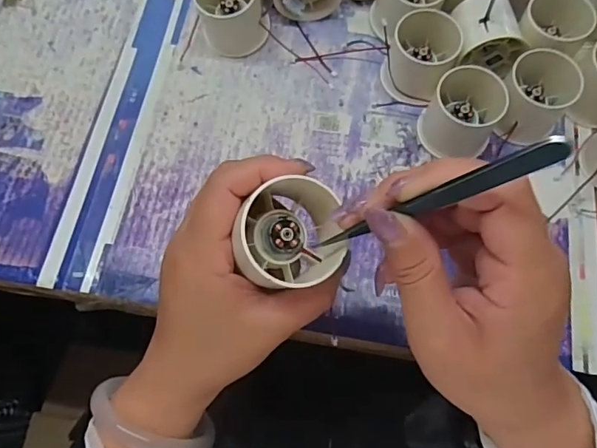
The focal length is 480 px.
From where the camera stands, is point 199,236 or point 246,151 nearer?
point 199,236

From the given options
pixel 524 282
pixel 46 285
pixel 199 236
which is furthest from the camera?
pixel 46 285

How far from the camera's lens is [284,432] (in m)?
0.406

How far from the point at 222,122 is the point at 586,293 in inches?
11.82

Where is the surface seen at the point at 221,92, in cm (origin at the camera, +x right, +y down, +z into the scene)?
(-6.4, -10.9, 39.9)

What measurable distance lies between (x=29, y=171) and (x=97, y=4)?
0.541ft

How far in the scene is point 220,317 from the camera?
0.231 m

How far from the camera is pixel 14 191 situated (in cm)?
36.8

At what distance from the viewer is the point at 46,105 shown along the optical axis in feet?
1.296

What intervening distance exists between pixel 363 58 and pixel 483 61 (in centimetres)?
9.7

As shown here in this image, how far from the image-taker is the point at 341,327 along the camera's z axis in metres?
0.309

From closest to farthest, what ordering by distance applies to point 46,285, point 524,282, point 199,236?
1. point 524,282
2. point 199,236
3. point 46,285

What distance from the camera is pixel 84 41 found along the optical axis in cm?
41.6

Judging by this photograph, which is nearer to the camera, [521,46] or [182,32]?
[521,46]

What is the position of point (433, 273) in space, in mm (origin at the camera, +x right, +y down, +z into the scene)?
(52, 19, 185)

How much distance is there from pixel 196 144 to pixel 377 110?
148 millimetres

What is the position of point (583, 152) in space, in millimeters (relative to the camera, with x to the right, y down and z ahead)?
(224, -56, 374)

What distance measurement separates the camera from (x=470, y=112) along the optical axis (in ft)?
1.177

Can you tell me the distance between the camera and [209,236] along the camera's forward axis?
22.5 centimetres

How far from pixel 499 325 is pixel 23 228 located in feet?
1.095

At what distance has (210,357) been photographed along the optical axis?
9.28 inches

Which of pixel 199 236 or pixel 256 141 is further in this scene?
pixel 256 141

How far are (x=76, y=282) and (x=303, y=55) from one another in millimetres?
254
